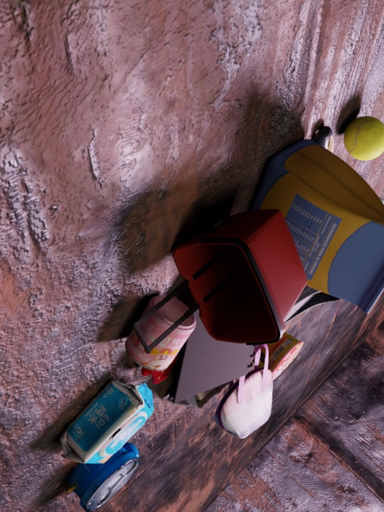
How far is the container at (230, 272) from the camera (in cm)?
78.3
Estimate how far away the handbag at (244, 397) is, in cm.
112.4
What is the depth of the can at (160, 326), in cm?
84.0
